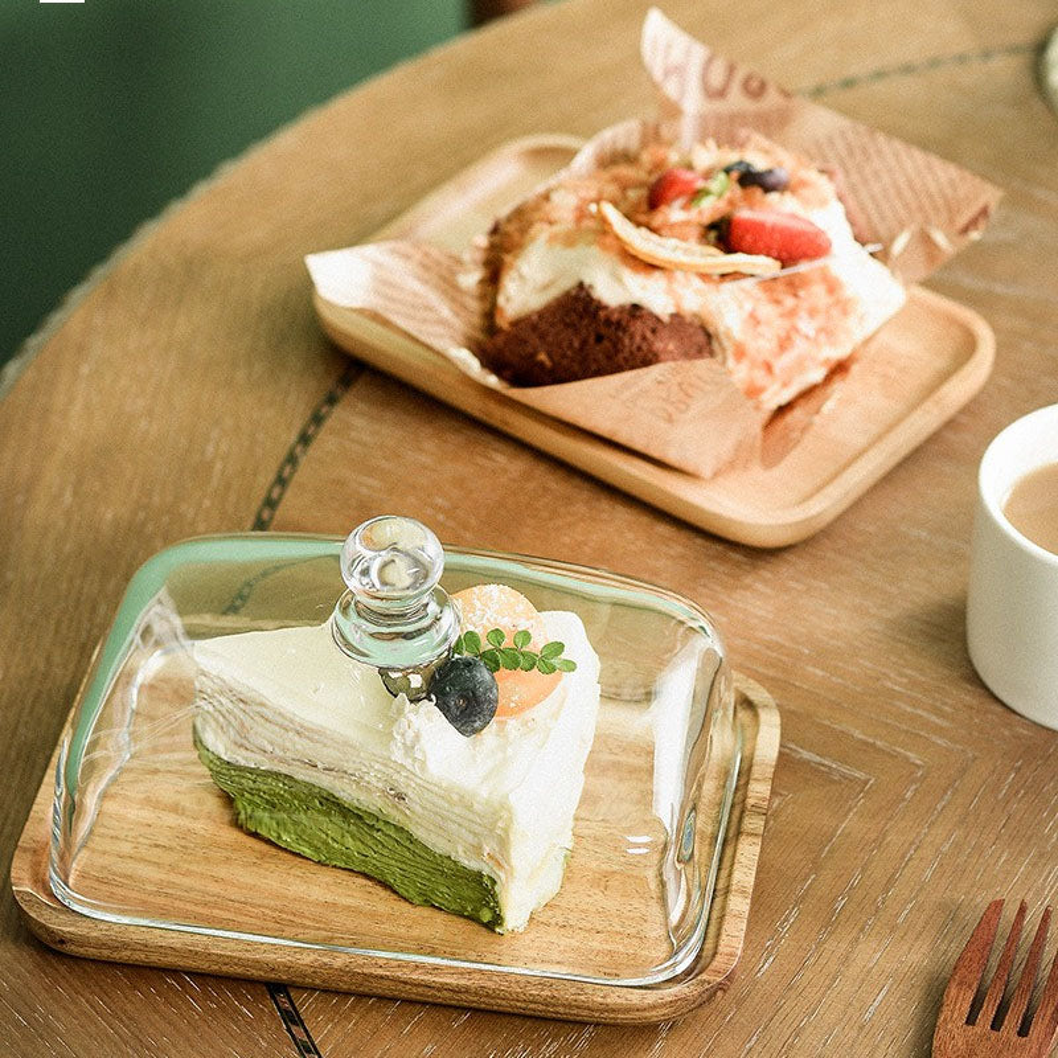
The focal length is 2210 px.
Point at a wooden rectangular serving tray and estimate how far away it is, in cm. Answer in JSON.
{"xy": [429, 974], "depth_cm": 58.3}
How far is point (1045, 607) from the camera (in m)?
0.628
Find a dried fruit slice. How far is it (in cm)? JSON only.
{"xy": [681, 250], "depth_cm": 74.9}
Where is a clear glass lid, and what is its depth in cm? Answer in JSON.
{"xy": [400, 631], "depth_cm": 60.1}
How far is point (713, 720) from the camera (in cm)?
63.6
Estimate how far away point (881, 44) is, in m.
0.945
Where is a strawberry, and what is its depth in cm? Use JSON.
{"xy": [776, 236], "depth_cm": 75.9}
